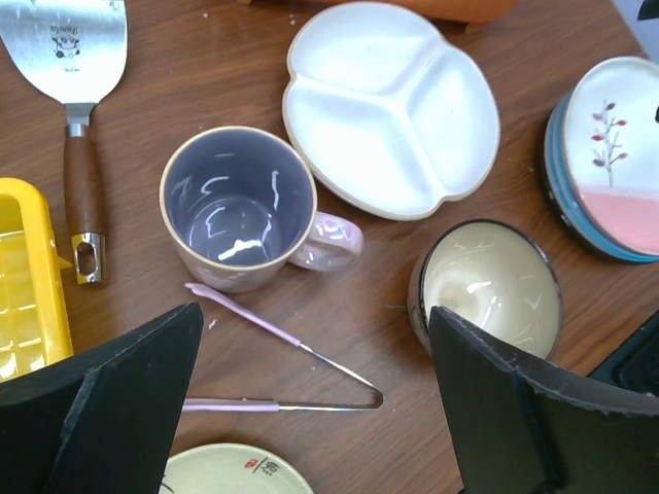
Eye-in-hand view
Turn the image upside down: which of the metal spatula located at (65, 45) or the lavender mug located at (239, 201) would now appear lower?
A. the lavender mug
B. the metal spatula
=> B. the metal spatula
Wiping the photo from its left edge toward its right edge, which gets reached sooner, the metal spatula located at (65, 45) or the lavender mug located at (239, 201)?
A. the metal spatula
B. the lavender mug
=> A. the metal spatula
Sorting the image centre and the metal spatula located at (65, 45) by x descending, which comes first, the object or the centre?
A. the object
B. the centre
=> B. the centre
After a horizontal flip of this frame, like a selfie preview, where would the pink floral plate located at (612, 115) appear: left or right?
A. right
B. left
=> B. left
